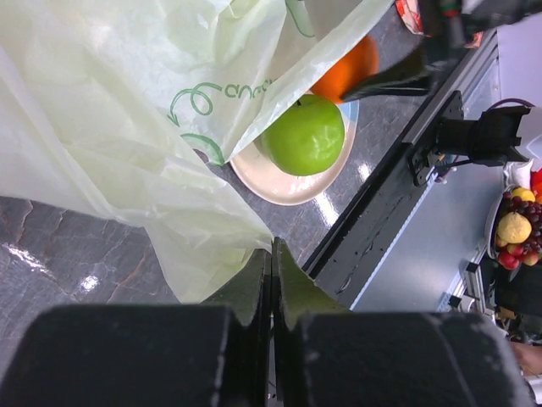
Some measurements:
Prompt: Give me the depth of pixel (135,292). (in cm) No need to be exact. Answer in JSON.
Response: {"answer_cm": 30}

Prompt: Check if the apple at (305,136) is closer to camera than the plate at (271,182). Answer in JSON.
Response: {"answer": true}

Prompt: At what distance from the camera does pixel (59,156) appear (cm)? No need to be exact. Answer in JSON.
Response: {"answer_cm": 14}

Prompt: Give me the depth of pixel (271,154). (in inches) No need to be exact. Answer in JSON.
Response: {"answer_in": 13}

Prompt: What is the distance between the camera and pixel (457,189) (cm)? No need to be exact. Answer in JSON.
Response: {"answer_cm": 74}

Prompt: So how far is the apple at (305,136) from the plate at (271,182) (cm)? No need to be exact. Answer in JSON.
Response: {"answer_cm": 9}

